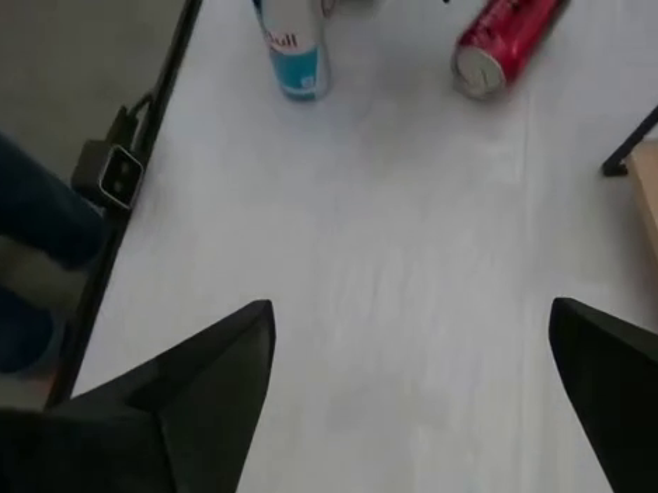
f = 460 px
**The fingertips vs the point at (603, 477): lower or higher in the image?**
Higher.

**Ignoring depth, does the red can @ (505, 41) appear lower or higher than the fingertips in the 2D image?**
Higher.

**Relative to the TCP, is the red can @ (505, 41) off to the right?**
Yes.

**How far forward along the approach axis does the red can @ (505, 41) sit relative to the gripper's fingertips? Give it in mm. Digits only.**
328

